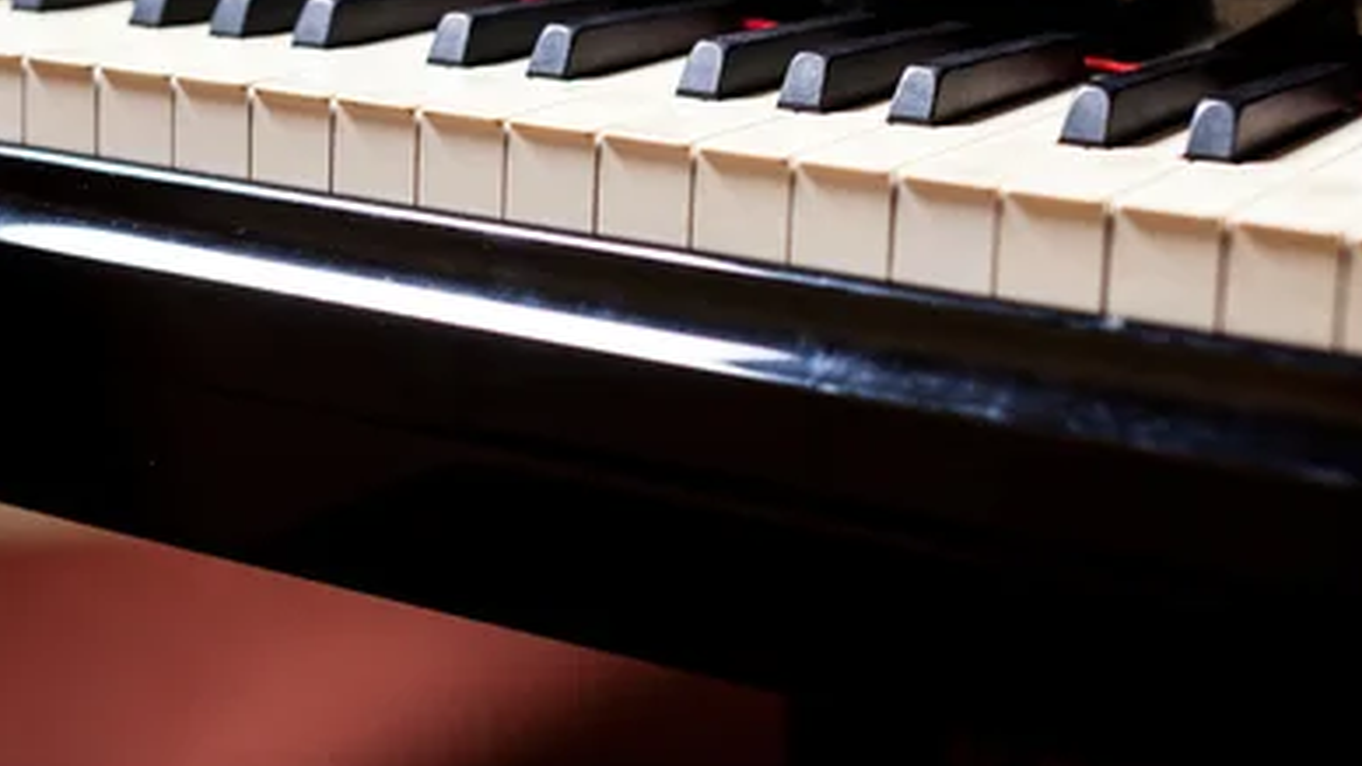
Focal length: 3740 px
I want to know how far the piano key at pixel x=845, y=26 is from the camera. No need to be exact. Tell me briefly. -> The depth is 803 mm.
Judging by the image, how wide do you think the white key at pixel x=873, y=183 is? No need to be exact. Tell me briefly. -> Looks like 27 mm.
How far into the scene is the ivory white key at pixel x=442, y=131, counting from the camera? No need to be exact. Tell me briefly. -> Close to 723 mm.
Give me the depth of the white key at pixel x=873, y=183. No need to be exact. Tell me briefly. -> It's 672 mm away.
